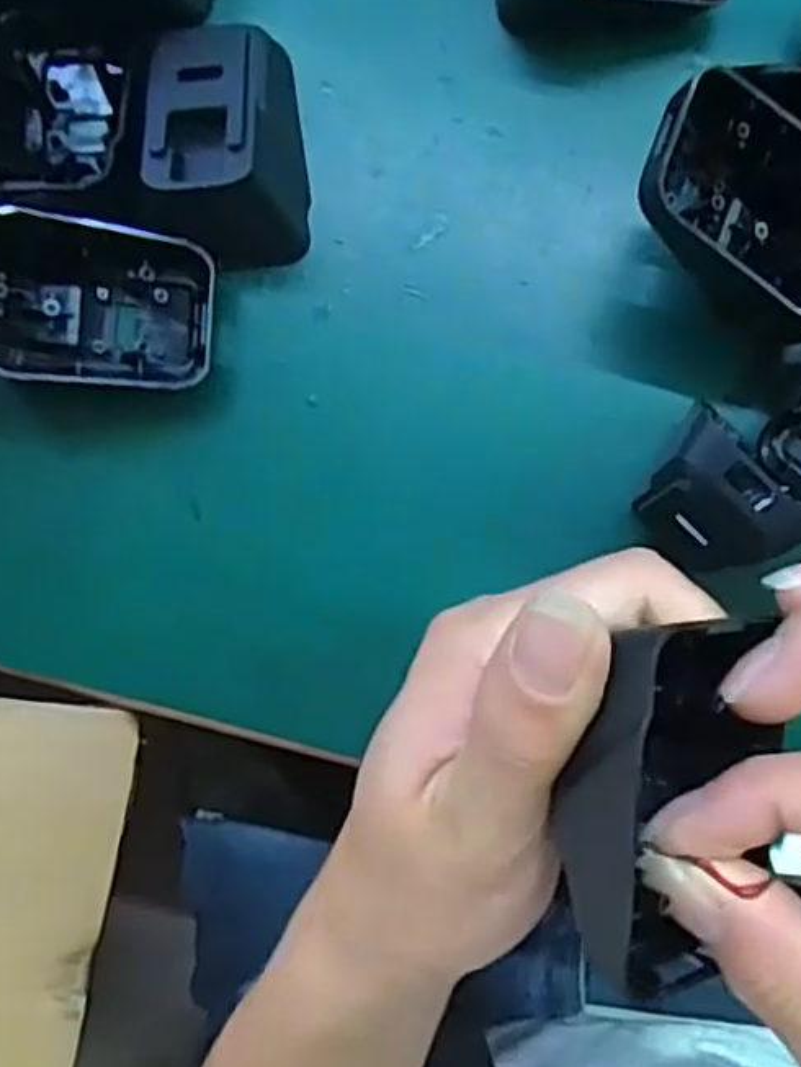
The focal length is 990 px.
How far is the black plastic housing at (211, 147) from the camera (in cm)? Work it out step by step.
Opposite edges: (224, 24), (225, 267)
Real span: about 6.9 cm
Span in the image = sqrt((225 - 224)^2 + (267 - 24)^2) = 243 px
Depth = focal length * real span / span in the image = 990 * 6.9 / 243 = 28.1 cm
